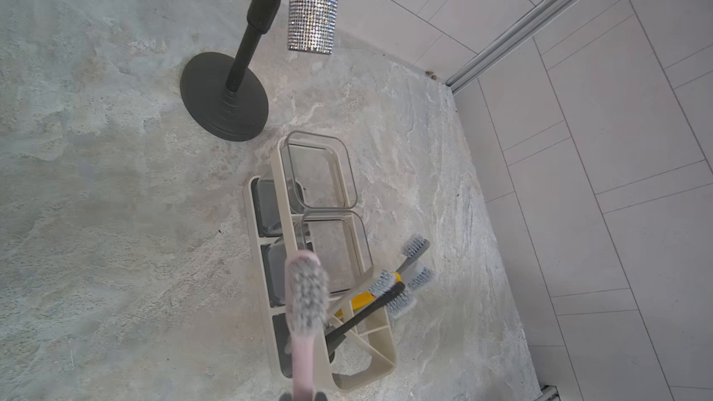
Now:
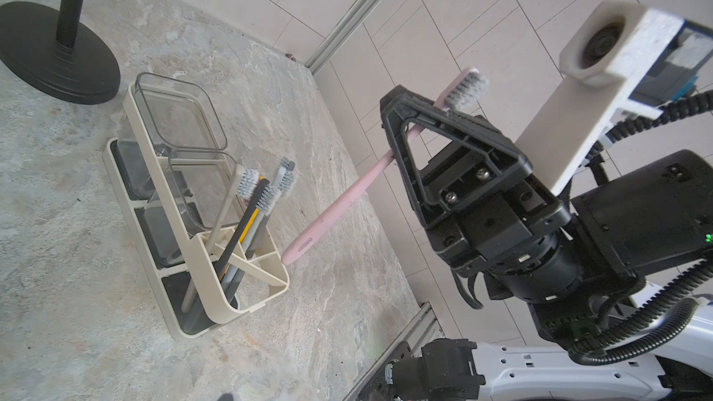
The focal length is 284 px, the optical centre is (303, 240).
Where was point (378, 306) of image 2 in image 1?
[486, 379]
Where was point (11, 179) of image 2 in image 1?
[177, 210]
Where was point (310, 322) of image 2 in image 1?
[403, 384]
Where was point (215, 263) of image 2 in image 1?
[328, 336]
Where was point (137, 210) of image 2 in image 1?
[262, 247]
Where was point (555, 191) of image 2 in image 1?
out of view
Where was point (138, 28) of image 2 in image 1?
[289, 62]
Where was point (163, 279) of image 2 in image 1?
[274, 317]
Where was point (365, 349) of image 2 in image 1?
out of view
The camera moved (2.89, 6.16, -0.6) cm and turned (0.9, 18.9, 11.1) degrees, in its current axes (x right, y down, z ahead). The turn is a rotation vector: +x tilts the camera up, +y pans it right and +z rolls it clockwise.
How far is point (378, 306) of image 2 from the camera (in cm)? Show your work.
In image 1: (486, 379)
Lens distortion: small, but non-square pixels can throw off triangulation
Depth ≈ 58.5 cm
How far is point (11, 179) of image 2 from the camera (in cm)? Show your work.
In image 1: (177, 210)
Lens distortion: small
With the camera's turn undone = (177, 210) rotated by (-0.9, -18.9, -11.1) degrees = (36, 249)
Parallax in y = 249 - 179 = 70 px
Pixels from centre = 249 - 240 = 9 px
Depth = (focal length × move down - pixels from centre × move ahead) / parallax = (284 × 6.16 - 9 × (-0.6)) / 70 = (1749.44 - (-5.4)) / 70 = 1754.84 / 70 = 25.1 cm
